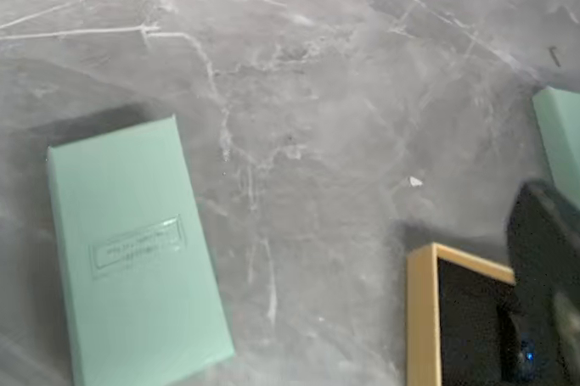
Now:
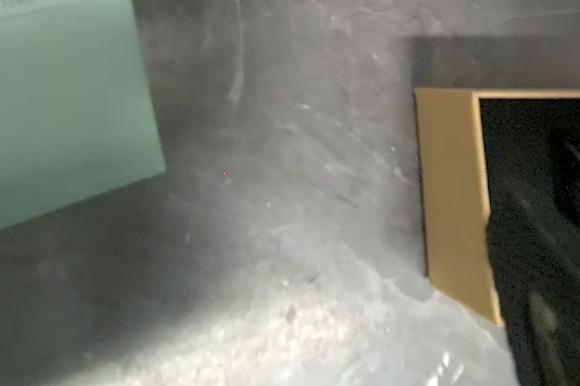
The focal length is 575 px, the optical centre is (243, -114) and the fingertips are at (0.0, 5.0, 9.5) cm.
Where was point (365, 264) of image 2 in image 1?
out of view
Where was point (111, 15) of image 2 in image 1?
[197, 257]
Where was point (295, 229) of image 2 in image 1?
out of view
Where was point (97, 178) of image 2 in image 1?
[197, 362]
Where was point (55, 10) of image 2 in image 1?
[168, 255]
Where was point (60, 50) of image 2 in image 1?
[172, 280]
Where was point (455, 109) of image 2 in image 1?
[421, 271]
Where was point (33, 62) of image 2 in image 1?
[158, 288]
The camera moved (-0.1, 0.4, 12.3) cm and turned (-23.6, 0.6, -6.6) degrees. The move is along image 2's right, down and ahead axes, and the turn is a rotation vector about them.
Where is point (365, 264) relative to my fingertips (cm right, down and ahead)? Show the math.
Match in image 1: out of view, so can't triangulate
Estimated depth ≈ 14.9 cm
Right of the camera ≈ 3.2 cm
Down from the camera ≈ 9.2 cm
Offset = (right, down, depth) − fingertips = (3.2, 9.2, 14.9) − (0.0, 5.0, 9.5) = (3.2, 4.2, 5.4) cm
If I closed now, would that point be between the fingertips? no
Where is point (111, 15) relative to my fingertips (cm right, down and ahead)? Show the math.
Match in image 1: (197, 257)
Lens distortion: small, but non-square pixels can throw off triangulation
Estimated depth ≈ 11.5 cm
Right of the camera ≈ -2.6 cm
Down from the camera ≈ 2.4 cm
Offset = (right, down, depth) − fingertips = (-2.6, 2.4, 11.5) − (0.0, 5.0, 9.5) = (-2.6, -2.6, 2.0) cm
If I closed now, would that point be between the fingertips? no
